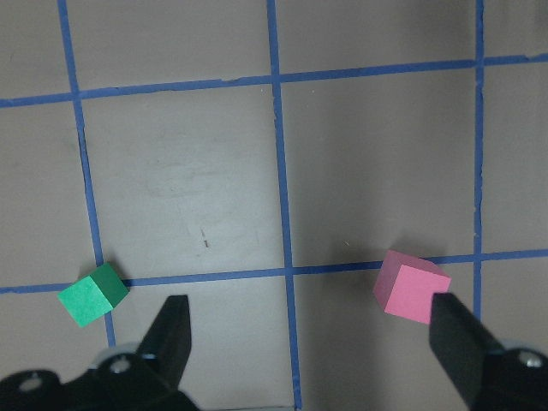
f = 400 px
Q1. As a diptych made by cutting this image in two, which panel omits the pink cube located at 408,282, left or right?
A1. Left

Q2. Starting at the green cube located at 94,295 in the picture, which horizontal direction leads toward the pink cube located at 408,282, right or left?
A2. Right

